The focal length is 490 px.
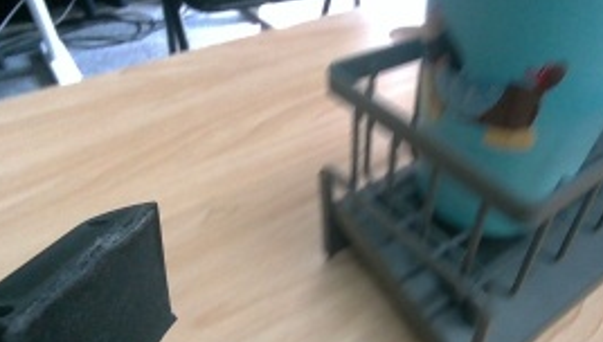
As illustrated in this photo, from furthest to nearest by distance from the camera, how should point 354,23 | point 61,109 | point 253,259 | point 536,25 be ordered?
1. point 354,23
2. point 61,109
3. point 253,259
4. point 536,25

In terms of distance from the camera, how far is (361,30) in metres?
0.450

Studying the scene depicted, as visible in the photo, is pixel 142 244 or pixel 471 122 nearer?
pixel 142 244

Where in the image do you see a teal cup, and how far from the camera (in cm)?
(538, 64), 13.2 cm

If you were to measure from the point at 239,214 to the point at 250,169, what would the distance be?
0.127 ft

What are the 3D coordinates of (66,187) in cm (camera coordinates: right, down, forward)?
(-13.3, 1.0, 29.5)

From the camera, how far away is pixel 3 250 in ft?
0.849

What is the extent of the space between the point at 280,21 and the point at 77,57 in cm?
69.7

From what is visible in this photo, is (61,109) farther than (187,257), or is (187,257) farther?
(61,109)

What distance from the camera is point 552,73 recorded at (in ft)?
0.434

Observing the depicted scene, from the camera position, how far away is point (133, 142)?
1.073 feet

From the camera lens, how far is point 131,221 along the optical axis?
79 millimetres

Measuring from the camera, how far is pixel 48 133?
0.338 metres

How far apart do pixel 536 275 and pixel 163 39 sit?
1.818 metres

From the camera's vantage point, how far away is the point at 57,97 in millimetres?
372

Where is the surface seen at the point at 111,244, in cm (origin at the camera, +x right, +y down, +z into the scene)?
(-2.7, 1.1, 7.3)

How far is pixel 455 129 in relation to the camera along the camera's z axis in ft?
0.536

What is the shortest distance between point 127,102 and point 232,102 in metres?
0.075
